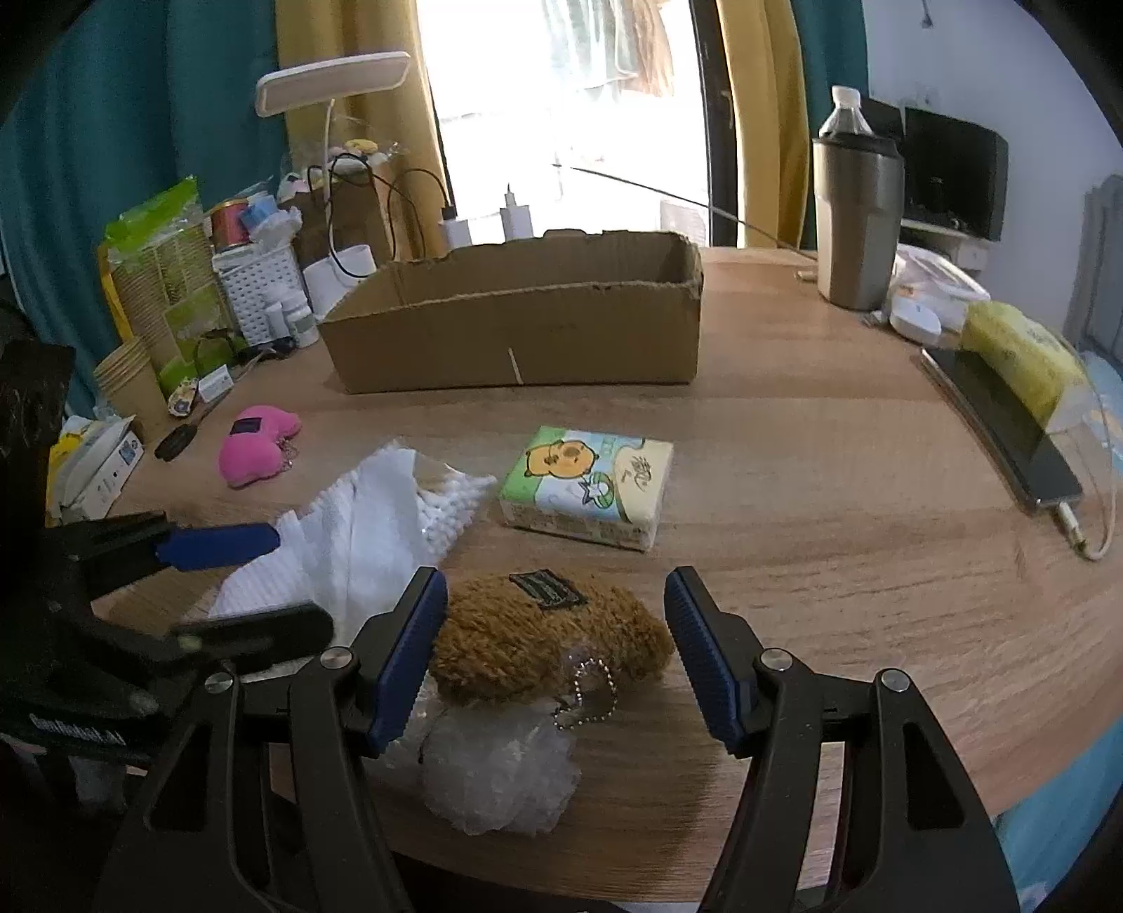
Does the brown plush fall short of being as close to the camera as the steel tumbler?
no
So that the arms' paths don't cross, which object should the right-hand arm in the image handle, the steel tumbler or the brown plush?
the steel tumbler
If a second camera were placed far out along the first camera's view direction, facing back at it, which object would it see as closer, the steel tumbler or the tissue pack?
the steel tumbler
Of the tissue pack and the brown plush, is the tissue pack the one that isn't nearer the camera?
yes
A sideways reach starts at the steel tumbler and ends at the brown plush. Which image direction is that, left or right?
left
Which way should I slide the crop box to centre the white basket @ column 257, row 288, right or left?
left
